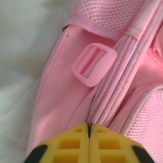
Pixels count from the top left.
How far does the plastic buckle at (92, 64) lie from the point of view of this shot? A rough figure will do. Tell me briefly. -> It's about 10 cm away.
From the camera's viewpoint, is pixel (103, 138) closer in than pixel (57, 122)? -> yep
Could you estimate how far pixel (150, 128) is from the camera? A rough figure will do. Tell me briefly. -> Close to 10 cm.
